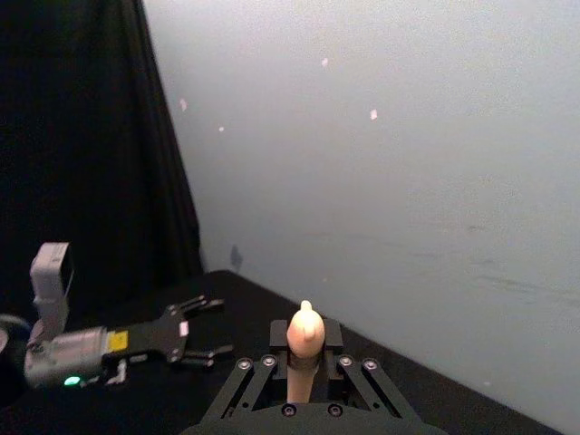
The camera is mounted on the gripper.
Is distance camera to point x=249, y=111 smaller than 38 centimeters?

no

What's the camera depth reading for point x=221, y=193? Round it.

89 centimeters

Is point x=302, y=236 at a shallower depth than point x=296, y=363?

no

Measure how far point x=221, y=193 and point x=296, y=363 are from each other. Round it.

77 centimeters

